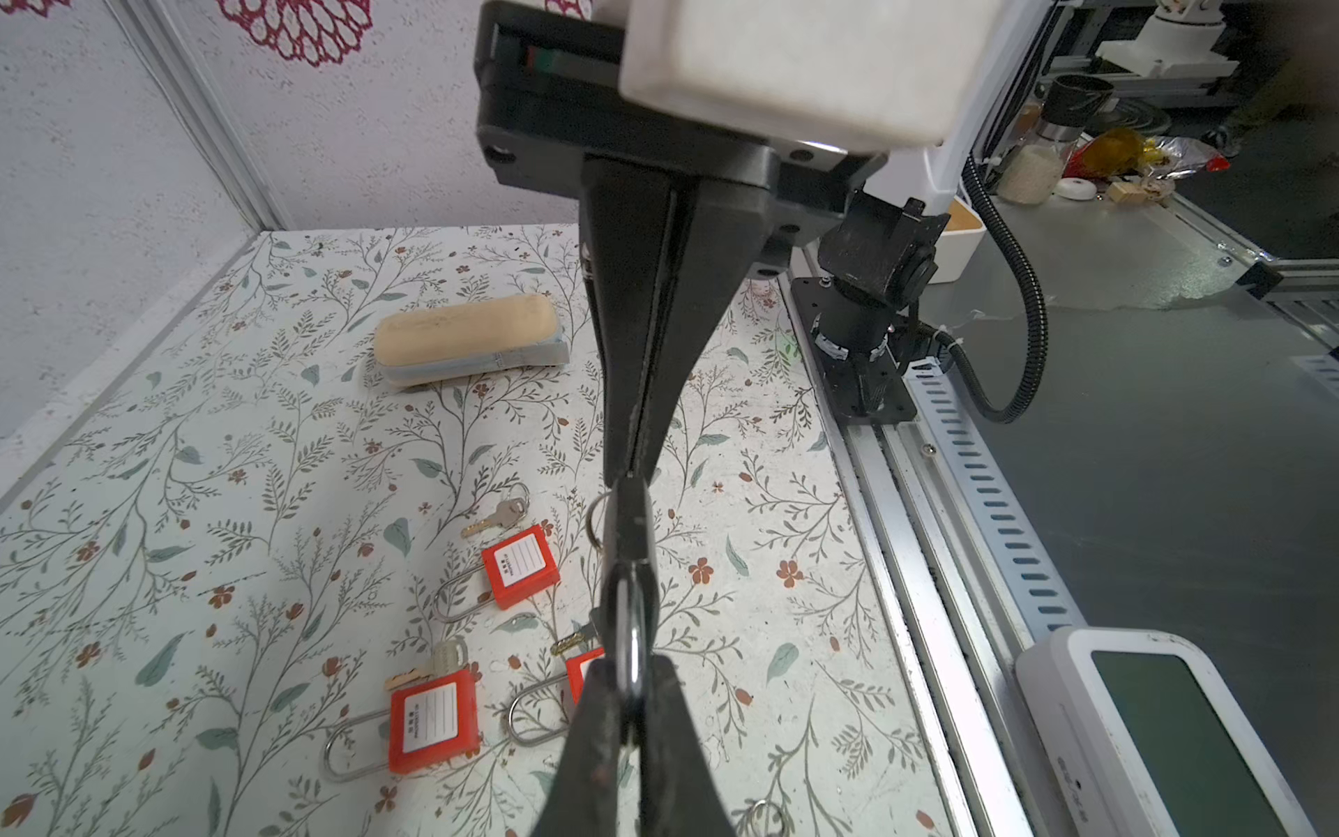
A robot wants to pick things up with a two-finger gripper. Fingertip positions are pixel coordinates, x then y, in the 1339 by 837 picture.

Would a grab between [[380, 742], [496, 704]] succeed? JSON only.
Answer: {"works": true}

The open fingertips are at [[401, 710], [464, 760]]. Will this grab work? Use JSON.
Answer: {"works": false, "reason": "too_narrow"}

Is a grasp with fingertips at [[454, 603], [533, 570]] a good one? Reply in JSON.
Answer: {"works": false, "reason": "finger_hits_object"}

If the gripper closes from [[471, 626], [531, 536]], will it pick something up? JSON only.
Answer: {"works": false, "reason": "finger_hits_object"}

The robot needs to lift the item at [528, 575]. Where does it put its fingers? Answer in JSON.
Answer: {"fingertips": [[478, 591], [566, 548]]}

